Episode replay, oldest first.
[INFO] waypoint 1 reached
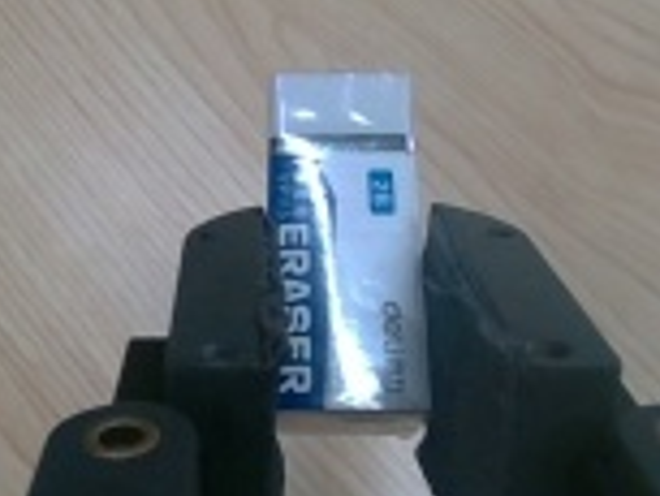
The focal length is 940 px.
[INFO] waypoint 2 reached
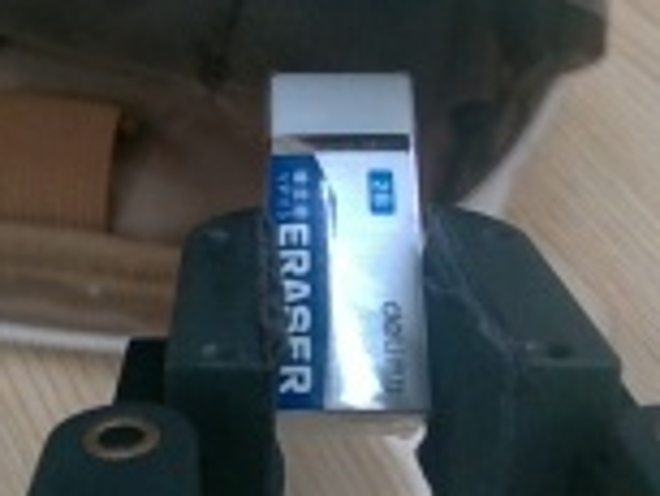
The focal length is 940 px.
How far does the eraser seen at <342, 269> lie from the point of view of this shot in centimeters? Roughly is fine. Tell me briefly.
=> 9 centimetres.
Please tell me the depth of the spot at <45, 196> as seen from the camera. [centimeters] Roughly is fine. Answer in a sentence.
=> It's 15 centimetres away.
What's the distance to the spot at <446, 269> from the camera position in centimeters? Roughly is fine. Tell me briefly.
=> 9 centimetres.
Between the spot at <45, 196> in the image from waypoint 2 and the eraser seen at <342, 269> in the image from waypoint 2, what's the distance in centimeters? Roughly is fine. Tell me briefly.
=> Around 7 centimetres.
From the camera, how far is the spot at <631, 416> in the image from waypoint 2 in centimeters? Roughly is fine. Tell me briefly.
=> Roughly 7 centimetres.
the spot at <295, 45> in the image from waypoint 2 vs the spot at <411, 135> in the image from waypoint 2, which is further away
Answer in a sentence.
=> The spot at <295, 45> in the image from waypoint 2 lies farther out.
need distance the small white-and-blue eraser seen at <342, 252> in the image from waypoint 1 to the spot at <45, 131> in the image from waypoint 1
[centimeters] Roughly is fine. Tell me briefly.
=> Roughly 12 centimetres in a straight line.
